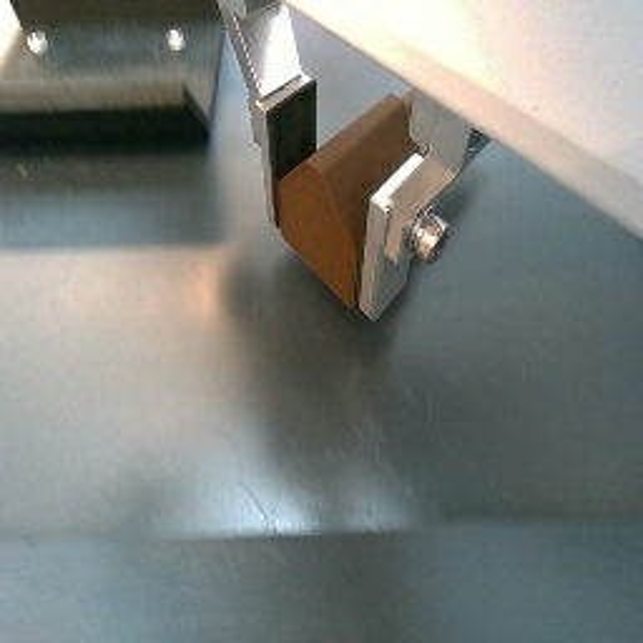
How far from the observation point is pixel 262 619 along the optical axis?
0.09m

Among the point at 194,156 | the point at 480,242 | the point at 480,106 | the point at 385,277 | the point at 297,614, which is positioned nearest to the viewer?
the point at 480,106

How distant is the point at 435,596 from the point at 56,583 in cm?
9.4

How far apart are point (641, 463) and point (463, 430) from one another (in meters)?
0.06

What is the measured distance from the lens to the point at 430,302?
15.7 cm

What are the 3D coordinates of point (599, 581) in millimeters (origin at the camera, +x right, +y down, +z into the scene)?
(71, 48, 96)

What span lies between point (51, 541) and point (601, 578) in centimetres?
15.5

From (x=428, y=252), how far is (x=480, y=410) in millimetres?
57

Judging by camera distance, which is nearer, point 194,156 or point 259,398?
point 259,398

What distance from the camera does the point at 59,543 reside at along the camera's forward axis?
4.31 inches

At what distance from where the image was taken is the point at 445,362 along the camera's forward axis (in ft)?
0.48

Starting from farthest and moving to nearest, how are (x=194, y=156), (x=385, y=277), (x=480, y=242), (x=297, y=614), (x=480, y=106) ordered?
1. (x=194, y=156)
2. (x=480, y=242)
3. (x=385, y=277)
4. (x=297, y=614)
5. (x=480, y=106)

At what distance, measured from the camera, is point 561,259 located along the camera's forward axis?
0.17m

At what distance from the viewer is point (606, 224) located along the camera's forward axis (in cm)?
17.5

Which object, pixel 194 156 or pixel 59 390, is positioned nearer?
pixel 59 390

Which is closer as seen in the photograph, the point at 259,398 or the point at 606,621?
the point at 606,621

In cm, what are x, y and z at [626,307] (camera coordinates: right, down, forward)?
(12.6, -0.4, 15.6)

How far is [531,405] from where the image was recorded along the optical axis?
0.14 m

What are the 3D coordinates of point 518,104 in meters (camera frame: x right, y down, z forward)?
(0.033, -0.026, 0.063)

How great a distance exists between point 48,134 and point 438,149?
178 millimetres

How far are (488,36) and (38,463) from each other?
156 mm

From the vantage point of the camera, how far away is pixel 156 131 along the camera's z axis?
186 mm

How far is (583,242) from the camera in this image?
170mm
